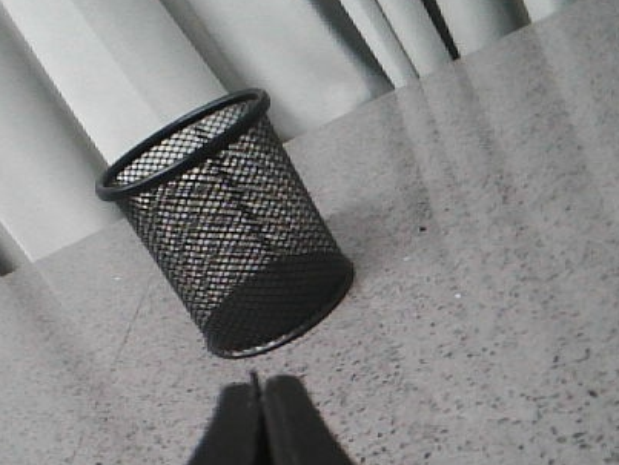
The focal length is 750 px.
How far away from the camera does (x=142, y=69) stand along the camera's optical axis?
1.946 feet

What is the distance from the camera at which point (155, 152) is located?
37.0cm

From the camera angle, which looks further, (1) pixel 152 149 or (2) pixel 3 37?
(2) pixel 3 37

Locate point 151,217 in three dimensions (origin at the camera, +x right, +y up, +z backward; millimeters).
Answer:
(-66, 6, -310)

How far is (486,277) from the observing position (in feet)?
0.996

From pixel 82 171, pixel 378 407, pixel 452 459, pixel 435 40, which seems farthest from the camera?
pixel 82 171

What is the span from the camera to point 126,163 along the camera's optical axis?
1.183ft

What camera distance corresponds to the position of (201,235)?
31.3cm

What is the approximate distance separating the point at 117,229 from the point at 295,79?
0.198 metres

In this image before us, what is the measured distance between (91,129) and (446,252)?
0.398 m

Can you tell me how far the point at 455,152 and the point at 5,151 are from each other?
0.403m

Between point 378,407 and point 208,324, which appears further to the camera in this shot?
point 208,324

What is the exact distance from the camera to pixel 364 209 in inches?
16.57

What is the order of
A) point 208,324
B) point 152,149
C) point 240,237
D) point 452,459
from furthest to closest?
1. point 152,149
2. point 208,324
3. point 240,237
4. point 452,459

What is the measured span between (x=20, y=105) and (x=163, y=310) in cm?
29.7

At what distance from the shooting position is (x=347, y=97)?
0.643m

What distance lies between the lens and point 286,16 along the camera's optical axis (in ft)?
2.009

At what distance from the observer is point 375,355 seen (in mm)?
293

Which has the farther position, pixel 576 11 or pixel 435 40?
pixel 435 40

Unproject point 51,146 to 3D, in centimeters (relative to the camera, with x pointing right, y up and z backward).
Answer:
(-22.5, 7.5, -64.4)

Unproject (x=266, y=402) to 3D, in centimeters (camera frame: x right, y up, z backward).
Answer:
(-0.6, -2.3, -10.2)

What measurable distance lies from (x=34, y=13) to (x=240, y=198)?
1.206ft

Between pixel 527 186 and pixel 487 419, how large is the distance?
0.150 metres
